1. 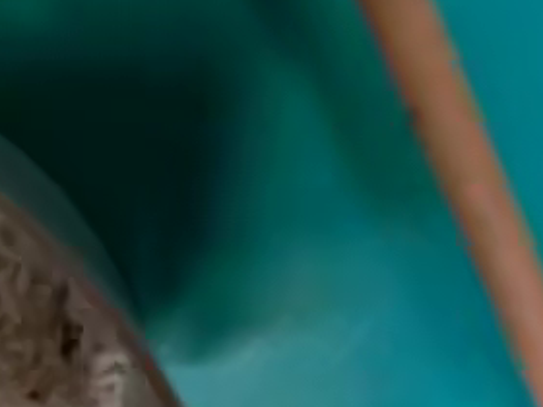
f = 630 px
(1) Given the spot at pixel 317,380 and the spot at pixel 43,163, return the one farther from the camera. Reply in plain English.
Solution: Of the spot at pixel 317,380 and the spot at pixel 43,163, the more remote from the camera is the spot at pixel 317,380.
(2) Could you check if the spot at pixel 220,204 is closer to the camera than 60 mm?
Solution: No.
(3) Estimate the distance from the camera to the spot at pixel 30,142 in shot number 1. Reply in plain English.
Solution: In camera coordinates, the spot at pixel 30,142 in shot number 1 has a depth of 93 mm.
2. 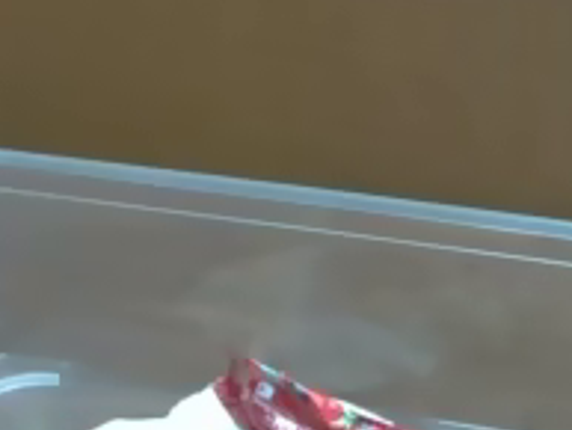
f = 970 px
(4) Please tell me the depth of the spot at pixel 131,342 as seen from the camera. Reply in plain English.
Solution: Judging by eye, the spot at pixel 131,342 is 452 mm from the camera.
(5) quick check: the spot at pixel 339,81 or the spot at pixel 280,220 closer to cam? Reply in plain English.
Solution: Of the spot at pixel 280,220 and the spot at pixel 339,81, the one nearer the lens is the spot at pixel 280,220.
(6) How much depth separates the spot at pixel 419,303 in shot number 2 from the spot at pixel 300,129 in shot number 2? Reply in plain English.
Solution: Seen from the camera, the spot at pixel 300,129 in shot number 2 lies further off than the spot at pixel 419,303 in shot number 2 by about 241 mm.
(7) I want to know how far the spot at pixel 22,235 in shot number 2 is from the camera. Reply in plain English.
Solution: The camera depth at the spot at pixel 22,235 in shot number 2 is 446 mm.
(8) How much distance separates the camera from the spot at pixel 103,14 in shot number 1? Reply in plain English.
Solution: The depth of the spot at pixel 103,14 in shot number 1 is 90 mm.
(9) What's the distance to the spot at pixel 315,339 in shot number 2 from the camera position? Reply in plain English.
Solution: The spot at pixel 315,339 in shot number 2 has a depth from the camera of 426 mm.
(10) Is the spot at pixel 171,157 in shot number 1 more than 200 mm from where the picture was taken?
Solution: No.
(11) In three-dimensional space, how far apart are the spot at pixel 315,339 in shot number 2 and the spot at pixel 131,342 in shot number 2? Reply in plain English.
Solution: The distance from the spot at pixel 315,339 in shot number 2 to the spot at pixel 131,342 in shot number 2 is 86 mm.
